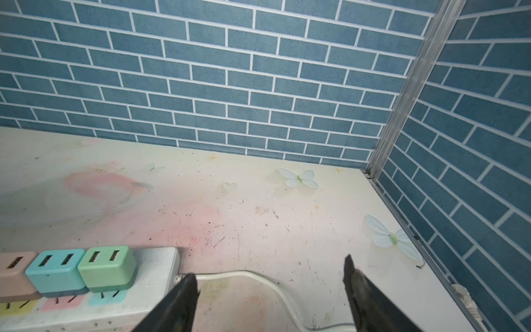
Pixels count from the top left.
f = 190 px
A vertical line starts at the photo's centre and slides sideways. To cross the mint green plug before reaching a side edge, which way should it slide, right or left?
Left.
To push the mint green plug off the farther of the photo's left and right edges, which side of it do I poke, right or left?
Left.
Going by the picture, should the white power strip be shifted right or left to make it less off-centre?
Right.
